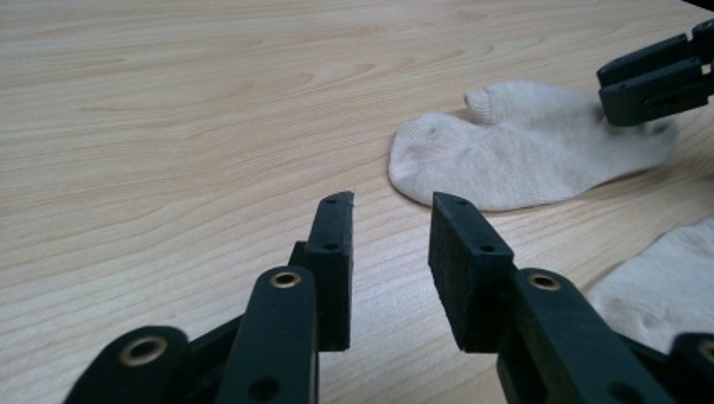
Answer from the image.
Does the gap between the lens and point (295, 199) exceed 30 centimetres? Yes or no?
No.
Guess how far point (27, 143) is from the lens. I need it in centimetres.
19.1 centimetres.
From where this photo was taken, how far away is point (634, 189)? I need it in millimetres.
203 millimetres.
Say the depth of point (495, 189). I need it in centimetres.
19.4 centimetres.
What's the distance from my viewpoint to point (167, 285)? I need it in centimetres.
14.3 centimetres.
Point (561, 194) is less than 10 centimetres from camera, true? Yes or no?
No.
